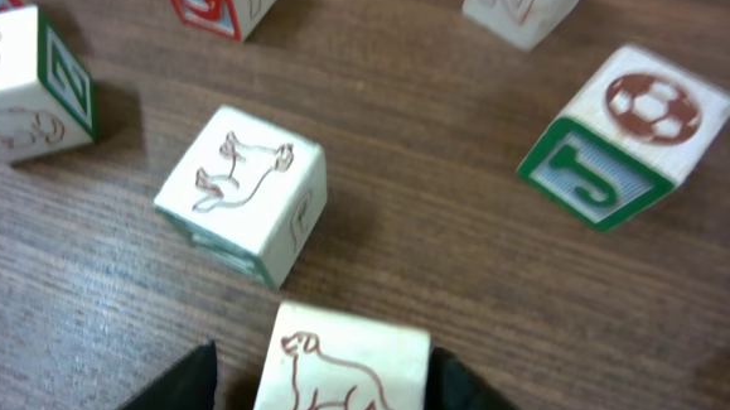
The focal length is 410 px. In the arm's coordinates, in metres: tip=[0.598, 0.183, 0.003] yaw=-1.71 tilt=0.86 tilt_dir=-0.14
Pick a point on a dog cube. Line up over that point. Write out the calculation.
Dog cube: at (339, 376)
Where the gripper would land: (321, 367)
Gap right in the picture ≈ 0.004 m
Gap up in the picture ≈ -0.004 m
Picture right, in the arm's axes = (cos(yaw), sin(yaw)) = (cos(-1.71), sin(-1.71)) = (-0.139, -0.990)
Picture up, in the arm's axes = (-sin(yaw), cos(yaw)) = (0.990, -0.139)
Move = gap right · picture right + gap up · picture up = 0.004 · (-0.139, -0.990) + (-0.004) · (0.990, -0.139) = (-0.005, -0.003) m
New position = tip + move = (0.598, 0.183) + (-0.005, -0.003) = (0.593, 0.180) m
Distance to move = √((-0.005)² + (-0.003)²) = 0.006 m
Lined up already (within 0.02 m)? 0.006 < 0.02, so yes
